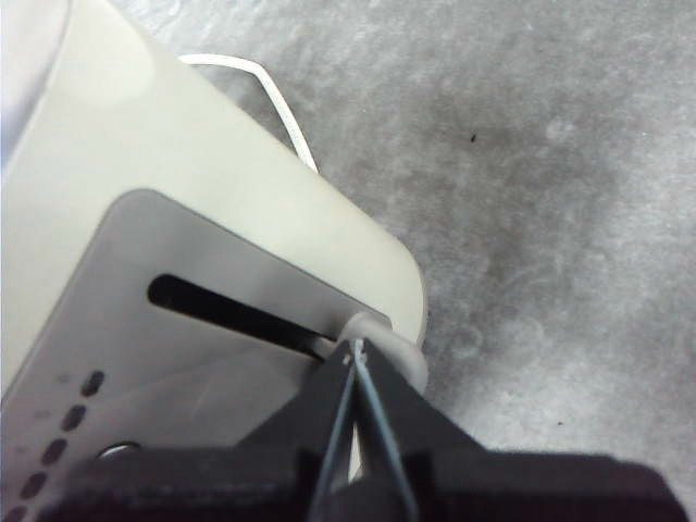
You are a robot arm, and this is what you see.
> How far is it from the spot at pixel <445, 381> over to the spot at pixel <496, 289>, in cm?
4.3 centimetres
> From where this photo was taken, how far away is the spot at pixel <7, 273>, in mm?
77 millimetres
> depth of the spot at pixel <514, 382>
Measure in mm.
186 millimetres
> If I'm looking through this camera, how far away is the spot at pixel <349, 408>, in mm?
107 millimetres
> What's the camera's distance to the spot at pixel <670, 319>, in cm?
16.8 centimetres
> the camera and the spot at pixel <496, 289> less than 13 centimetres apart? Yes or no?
no
